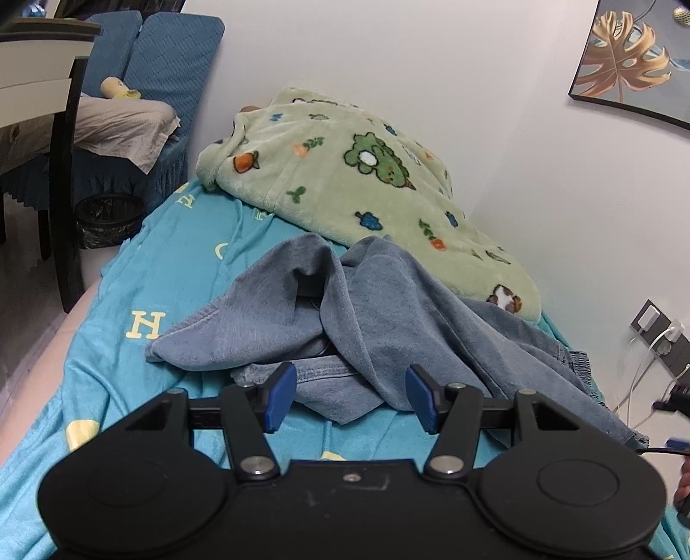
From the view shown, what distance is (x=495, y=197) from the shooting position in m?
1.22

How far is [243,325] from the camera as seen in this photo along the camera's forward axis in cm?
27.8

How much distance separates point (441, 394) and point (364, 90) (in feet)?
4.00

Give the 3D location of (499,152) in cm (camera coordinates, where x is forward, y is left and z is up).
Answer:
(120.6, -64.1, 62.8)

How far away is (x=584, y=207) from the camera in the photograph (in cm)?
77.3

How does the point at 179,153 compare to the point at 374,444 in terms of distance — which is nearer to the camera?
the point at 374,444

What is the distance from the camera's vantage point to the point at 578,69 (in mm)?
737

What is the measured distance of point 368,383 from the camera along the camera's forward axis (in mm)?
298

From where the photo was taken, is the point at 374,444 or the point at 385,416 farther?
the point at 385,416

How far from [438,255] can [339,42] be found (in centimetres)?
89.6

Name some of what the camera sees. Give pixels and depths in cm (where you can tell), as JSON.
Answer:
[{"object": "green fleece blanket", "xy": [345, 172], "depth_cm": 66.0}, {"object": "blue-covered chair", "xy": [164, 64], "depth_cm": 75.8}, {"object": "bin", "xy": [103, 219]}, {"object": "teal bedsheet", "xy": [142, 275], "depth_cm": 34.3}]

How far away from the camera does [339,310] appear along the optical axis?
29.6 centimetres

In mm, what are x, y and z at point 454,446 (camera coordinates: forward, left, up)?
(65, -23, -34)

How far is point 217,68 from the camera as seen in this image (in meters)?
0.89

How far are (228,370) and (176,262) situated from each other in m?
0.21

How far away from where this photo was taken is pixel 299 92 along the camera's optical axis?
0.91 m

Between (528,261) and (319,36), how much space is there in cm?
109.9
